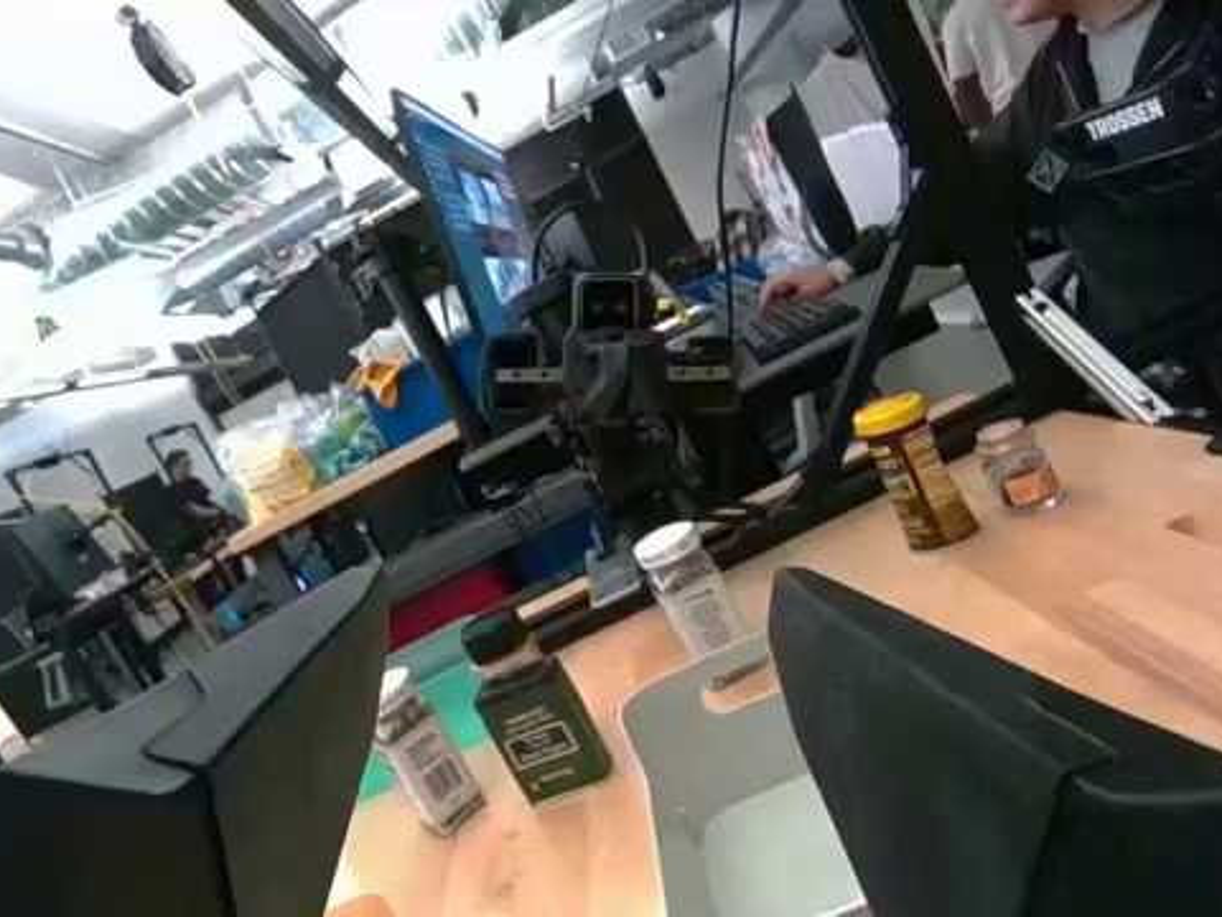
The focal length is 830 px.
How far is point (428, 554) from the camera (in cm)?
241.8
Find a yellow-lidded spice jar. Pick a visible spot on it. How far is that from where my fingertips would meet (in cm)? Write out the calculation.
Where the fingertips would meet: at (584, 611), depth: about 11.0 cm
Yellow-lidded spice jar: at (889, 421), depth: about 56.7 cm
Forward = object depth - fingertip depth = 56.7 - 11.0 = 45.7 cm
Right of the fingertips: about 25.3 cm
Down from the fingertips: about -5.0 cm
Distance = sqrt(forward^2 + right^2 + down^2) = sqrt(45.7^2 + 25.3^2 + (-5.0)^2) = 52.5 cm
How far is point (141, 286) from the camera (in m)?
4.950
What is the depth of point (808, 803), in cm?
40.5
